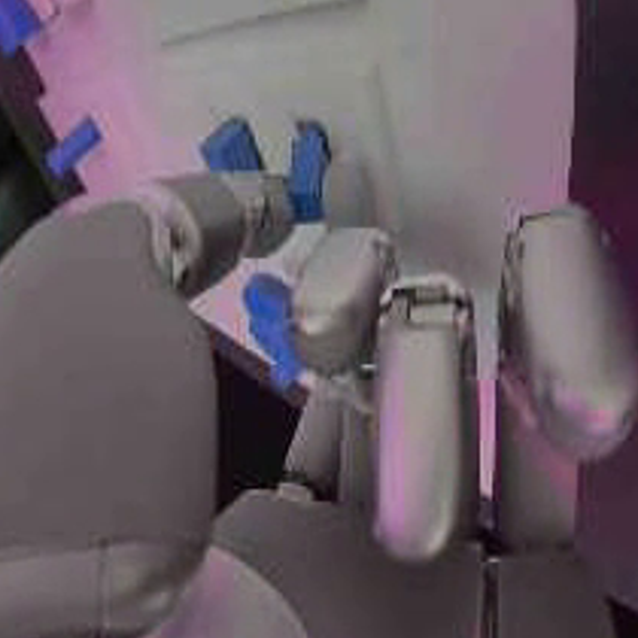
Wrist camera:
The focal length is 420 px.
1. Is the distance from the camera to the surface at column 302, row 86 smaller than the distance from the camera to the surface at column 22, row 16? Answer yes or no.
Yes
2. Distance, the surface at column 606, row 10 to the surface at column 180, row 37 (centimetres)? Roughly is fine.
~15 centimeters
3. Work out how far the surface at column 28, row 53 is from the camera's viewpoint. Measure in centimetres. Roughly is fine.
About 26 centimeters.
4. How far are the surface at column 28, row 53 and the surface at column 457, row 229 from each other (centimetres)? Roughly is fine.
roughly 35 centimeters
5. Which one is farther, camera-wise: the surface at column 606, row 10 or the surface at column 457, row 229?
I think the surface at column 457, row 229.
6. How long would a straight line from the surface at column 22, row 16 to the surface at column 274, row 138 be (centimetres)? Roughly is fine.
It comes to 21 centimeters.
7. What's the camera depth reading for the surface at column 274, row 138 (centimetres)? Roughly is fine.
14 centimeters.
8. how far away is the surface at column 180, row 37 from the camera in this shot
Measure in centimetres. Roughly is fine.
Its depth is about 14 centimeters.
